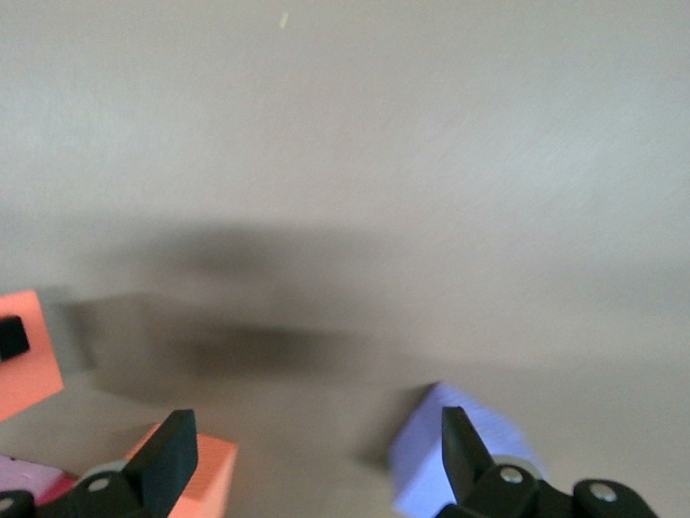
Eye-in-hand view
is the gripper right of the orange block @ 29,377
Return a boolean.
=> true
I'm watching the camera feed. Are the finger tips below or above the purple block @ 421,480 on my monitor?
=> above
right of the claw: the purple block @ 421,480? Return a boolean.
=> true
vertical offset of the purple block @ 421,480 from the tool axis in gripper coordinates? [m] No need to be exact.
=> down: 0.07 metres
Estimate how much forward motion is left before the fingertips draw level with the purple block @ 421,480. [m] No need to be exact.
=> 0.05 metres
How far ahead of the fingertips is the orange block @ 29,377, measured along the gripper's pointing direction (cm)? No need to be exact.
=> 6 centimetres
